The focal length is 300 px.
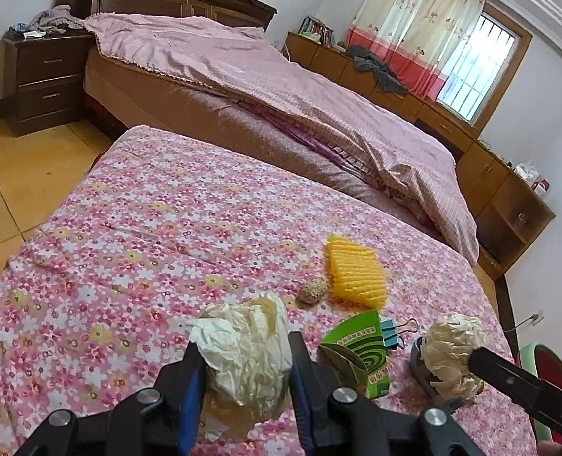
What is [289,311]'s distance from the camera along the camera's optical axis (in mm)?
217

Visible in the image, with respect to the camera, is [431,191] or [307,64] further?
[307,64]

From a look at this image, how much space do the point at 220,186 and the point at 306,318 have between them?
0.537 ft

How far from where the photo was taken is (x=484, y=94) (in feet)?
8.667

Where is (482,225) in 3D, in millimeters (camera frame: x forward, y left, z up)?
(2375, -1880, 81)

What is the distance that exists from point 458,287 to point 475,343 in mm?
221

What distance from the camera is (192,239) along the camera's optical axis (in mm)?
235

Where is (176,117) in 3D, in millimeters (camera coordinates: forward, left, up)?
(997, 364, 406)

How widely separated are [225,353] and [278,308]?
29mm

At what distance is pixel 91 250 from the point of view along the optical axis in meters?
0.181

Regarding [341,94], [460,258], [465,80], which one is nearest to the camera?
[460,258]

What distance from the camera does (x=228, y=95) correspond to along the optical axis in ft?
3.098

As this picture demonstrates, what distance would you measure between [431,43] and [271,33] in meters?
1.722

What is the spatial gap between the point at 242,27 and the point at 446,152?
1871 mm

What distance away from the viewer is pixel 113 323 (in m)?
0.150

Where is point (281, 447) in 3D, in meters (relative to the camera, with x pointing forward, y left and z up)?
(0.137, -0.003, -0.121)

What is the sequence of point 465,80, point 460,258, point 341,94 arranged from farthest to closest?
point 465,80
point 341,94
point 460,258

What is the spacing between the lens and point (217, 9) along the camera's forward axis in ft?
6.276

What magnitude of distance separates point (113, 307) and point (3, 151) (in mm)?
1462

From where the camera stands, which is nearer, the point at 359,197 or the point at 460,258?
the point at 460,258

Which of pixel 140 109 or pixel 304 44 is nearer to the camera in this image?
pixel 140 109

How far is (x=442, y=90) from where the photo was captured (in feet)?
9.414

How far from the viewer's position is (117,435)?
0.173 ft
